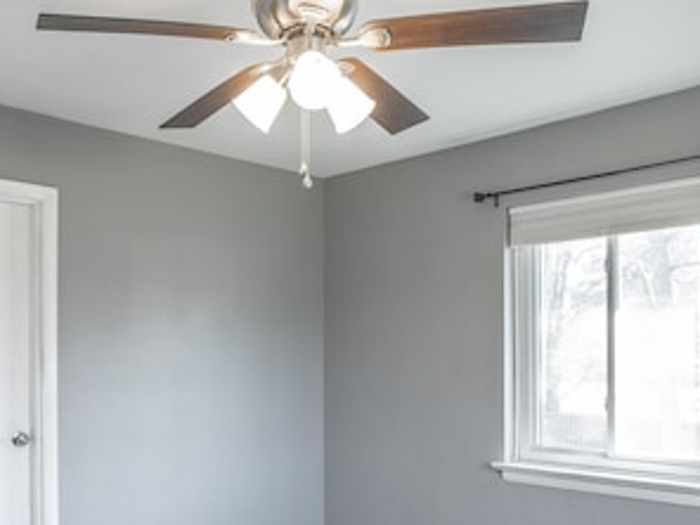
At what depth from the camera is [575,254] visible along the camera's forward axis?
3.63m

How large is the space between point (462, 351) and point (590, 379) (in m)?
0.61

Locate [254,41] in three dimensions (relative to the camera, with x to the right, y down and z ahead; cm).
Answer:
(-24, -52, 190)

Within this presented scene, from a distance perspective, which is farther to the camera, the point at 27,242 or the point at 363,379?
the point at 363,379

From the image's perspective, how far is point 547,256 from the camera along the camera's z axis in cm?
372

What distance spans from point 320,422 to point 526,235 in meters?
1.59

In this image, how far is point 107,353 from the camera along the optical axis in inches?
135

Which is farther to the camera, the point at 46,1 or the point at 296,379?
the point at 296,379

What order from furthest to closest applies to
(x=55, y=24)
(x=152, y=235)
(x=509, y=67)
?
(x=152, y=235) → (x=509, y=67) → (x=55, y=24)

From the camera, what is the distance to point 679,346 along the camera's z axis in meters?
3.28

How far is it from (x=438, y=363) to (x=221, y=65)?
187 cm

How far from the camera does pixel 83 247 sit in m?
3.37

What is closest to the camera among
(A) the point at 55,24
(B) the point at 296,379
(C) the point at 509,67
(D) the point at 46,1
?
(A) the point at 55,24

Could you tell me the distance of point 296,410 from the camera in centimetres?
430

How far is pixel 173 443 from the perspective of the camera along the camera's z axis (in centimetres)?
365

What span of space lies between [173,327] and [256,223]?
0.79 meters

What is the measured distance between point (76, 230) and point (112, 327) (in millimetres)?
465

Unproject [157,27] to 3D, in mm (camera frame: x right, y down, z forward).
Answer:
(-469, -559, 1895)

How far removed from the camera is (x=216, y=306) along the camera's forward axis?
12.9 ft

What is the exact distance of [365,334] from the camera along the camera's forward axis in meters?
4.28

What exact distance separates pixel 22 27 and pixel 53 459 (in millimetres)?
1730

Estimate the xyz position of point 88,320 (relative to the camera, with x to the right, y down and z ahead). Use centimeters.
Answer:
(-117, 26, 335)

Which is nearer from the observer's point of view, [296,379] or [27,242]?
[27,242]
